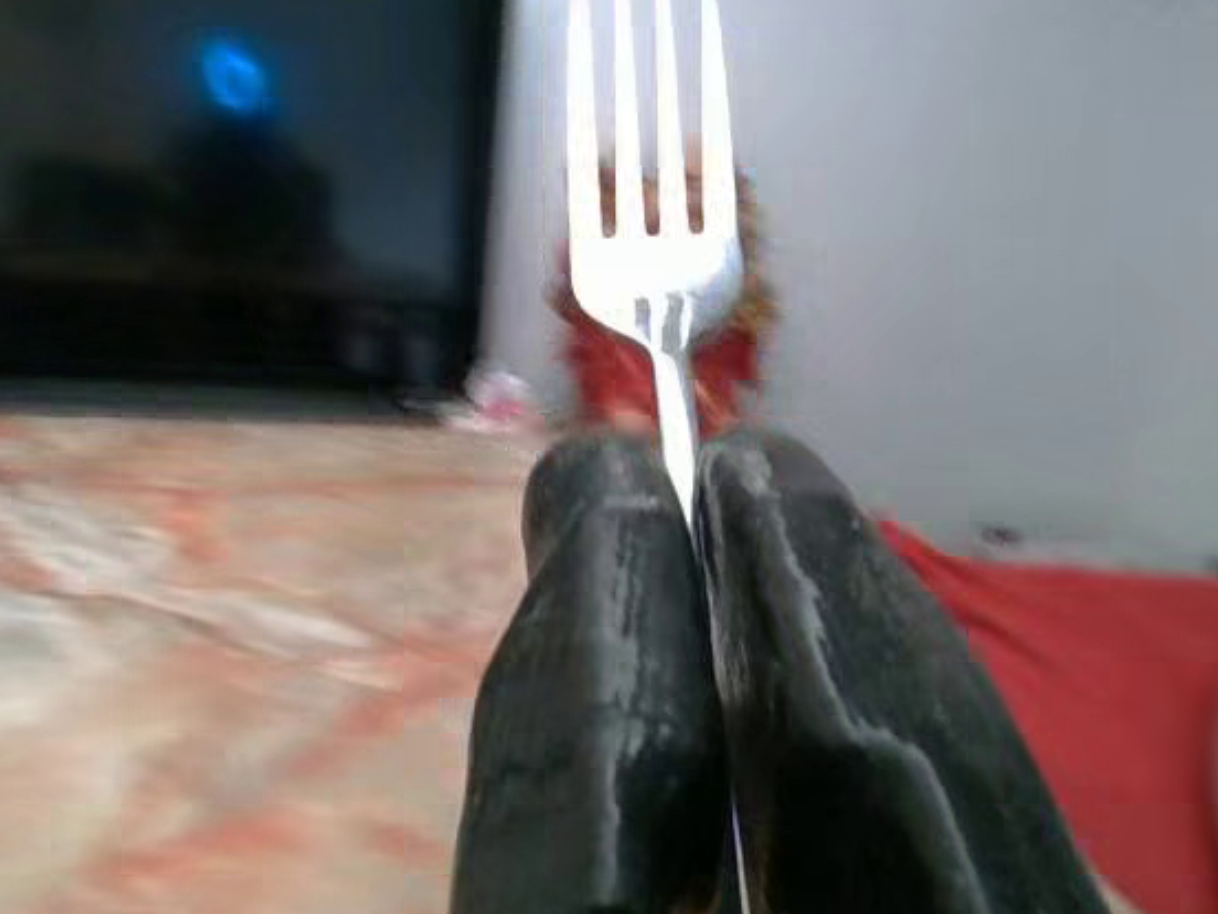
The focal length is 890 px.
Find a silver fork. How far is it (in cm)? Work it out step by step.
Pixel: (660, 288)
Endpoints: (572, 259), (738, 247)
Apparent size = √((738 − 572)² + (259 − 247)²) = 166 px
Real size ≈ 2.2 cm
Distance = focal length × real size ÷ apparent size = 890 × 2.2 ÷ 166 = 11.8 cm
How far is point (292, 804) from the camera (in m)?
0.343
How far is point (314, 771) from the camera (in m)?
0.361
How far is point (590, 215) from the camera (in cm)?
12.2
